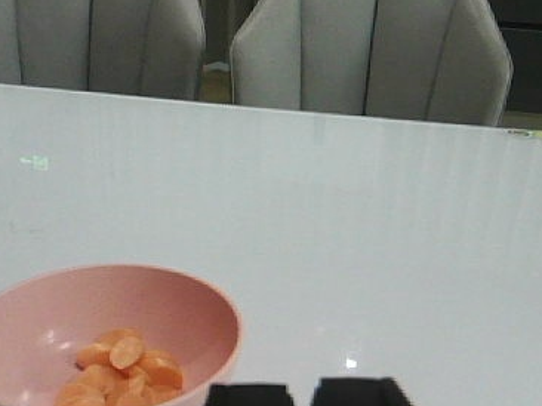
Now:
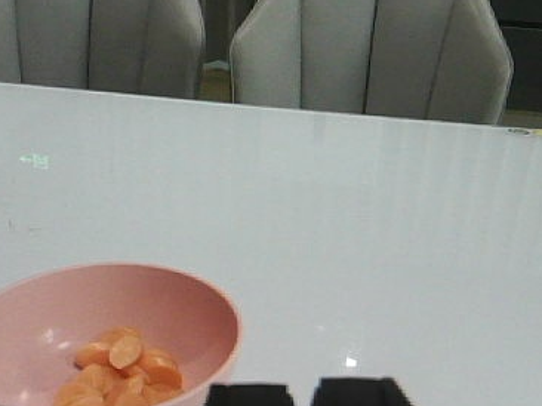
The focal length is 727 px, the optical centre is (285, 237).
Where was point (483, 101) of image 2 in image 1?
[483, 102]
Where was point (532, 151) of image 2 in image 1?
[532, 153]
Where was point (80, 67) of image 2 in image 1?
[80, 68]
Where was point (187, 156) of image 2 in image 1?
[187, 157]
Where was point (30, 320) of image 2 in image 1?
[31, 321]
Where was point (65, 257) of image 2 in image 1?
[66, 258]
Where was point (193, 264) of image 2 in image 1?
[193, 265]
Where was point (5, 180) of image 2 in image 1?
[5, 181]
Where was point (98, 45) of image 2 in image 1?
[98, 46]
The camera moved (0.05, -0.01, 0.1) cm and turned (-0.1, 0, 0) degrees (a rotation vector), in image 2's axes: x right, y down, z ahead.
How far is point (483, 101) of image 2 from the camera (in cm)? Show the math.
In image 1: (483, 102)
Lens distortion: small
With the camera's turn undone = (483, 102) rotated by (0.1, 0, 0) degrees = (483, 101)
Parallax in x = 483 - 483 = 0 px, too small to triangulate
Depth ~ 120.6 cm
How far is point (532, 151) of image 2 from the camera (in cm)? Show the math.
In image 1: (532, 153)
Lens distortion: small
With the camera's turn undone = (532, 153) rotated by (0.1, 0, 0) degrees = (532, 152)
Parallax in y = 152 - 151 = 1 px, too small to triangulate
Depth ~ 82.9 cm
